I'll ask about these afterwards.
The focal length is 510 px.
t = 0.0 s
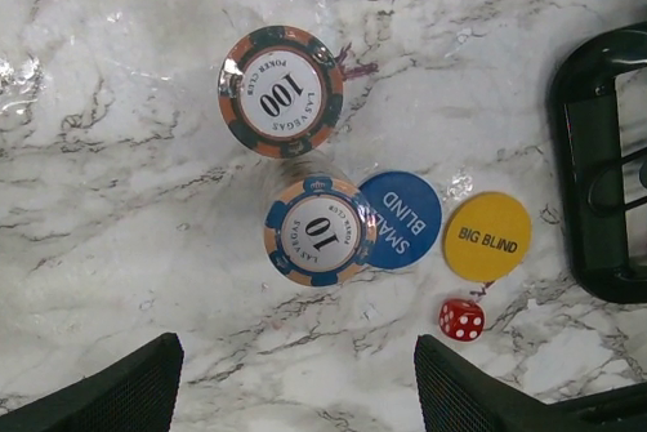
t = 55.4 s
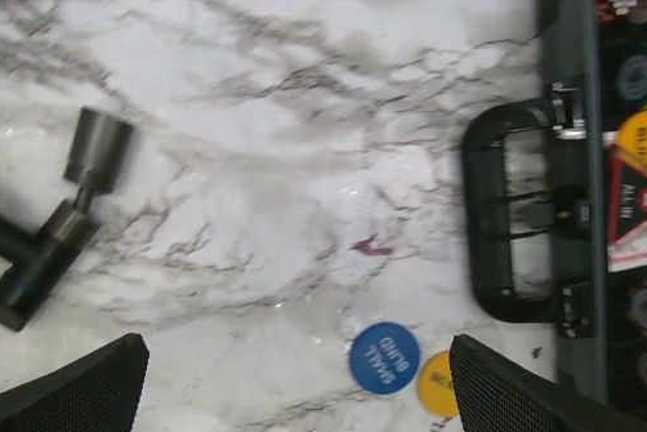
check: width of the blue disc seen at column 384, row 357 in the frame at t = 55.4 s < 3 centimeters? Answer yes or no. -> no
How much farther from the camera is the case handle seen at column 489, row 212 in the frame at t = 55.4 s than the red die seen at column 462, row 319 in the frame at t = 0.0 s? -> 5.4 centimeters
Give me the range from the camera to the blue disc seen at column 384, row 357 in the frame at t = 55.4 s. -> 33.4 centimeters
